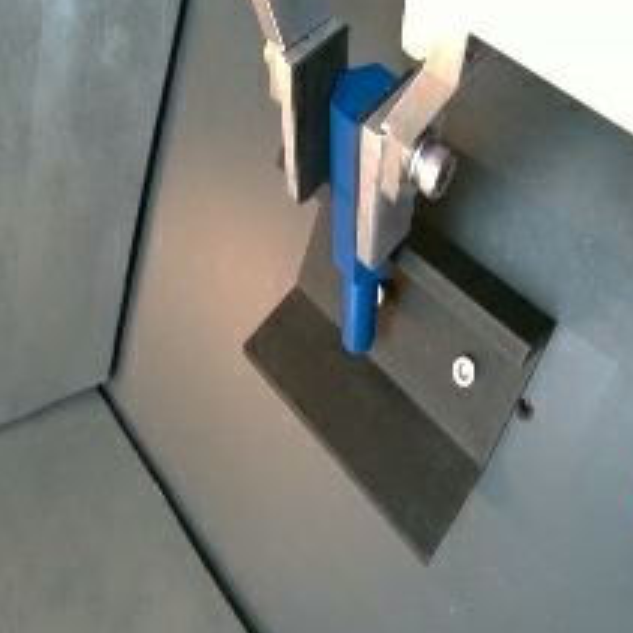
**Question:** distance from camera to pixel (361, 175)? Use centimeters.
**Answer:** I'd estimate 13.0 centimeters.

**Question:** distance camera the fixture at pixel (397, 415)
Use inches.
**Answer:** Close to 8.7 inches.

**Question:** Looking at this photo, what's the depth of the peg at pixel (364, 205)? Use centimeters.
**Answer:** 13.3 centimeters.

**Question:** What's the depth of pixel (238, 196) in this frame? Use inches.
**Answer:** I'd say 11.5 inches.

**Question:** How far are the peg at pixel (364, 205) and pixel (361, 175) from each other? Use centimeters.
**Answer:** 0.7 centimeters or so.

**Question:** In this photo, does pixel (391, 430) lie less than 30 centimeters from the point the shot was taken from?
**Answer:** yes

